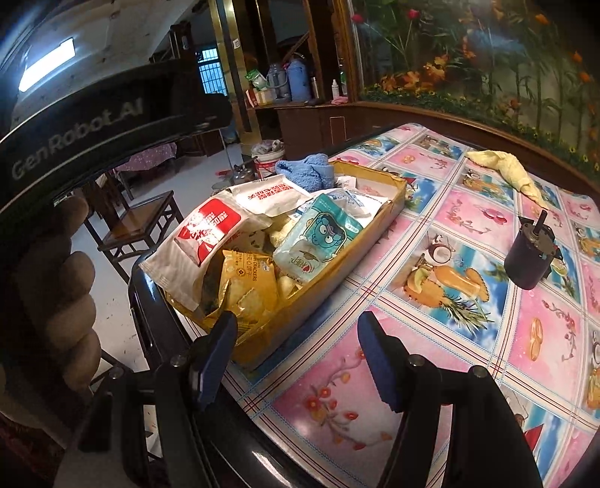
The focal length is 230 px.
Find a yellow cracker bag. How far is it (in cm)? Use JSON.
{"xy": [248, 289], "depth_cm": 18.2}
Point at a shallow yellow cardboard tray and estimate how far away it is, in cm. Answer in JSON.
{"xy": [390, 210], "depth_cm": 24.8}
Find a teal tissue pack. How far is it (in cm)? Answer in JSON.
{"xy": [319, 237], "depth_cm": 19.7}
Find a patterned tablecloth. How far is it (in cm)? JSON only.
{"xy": [469, 300], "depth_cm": 18.0}
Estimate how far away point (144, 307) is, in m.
0.234
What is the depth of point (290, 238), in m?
0.193
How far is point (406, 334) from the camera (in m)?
0.172
